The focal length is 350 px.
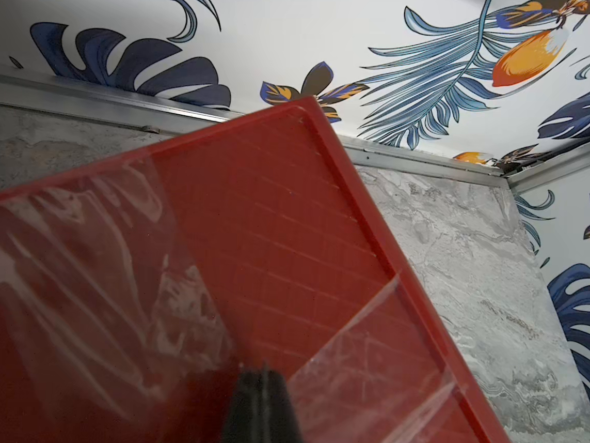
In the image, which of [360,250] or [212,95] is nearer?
[360,250]

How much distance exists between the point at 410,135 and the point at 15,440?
53.9cm

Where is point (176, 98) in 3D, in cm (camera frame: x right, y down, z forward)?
(-13.2, -12.7, 36.4)

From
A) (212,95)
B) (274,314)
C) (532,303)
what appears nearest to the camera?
(274,314)

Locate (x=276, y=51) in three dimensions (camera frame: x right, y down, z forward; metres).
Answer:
(-0.019, -0.157, 0.330)

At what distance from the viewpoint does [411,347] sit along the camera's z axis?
0.402 ft

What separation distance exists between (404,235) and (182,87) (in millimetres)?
325

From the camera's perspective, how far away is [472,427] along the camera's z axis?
120 millimetres

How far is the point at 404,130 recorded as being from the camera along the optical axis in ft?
1.694

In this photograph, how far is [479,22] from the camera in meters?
0.347

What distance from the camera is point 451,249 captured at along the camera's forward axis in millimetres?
513

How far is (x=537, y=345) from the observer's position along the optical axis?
1.793 feet

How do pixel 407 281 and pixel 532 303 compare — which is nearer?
pixel 407 281

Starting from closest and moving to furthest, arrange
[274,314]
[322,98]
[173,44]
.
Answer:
[274,314]
[173,44]
[322,98]

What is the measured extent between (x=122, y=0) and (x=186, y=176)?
0.757 feet

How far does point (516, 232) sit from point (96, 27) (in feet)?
2.160

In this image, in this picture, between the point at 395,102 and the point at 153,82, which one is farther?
the point at 395,102

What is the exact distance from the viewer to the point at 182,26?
28.6 cm

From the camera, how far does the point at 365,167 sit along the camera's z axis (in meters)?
0.476

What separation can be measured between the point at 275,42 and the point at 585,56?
37.1 centimetres

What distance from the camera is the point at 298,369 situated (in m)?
0.107

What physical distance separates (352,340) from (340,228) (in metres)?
0.036

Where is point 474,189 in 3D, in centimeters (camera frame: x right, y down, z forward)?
(28.9, -5.1, 59.4)
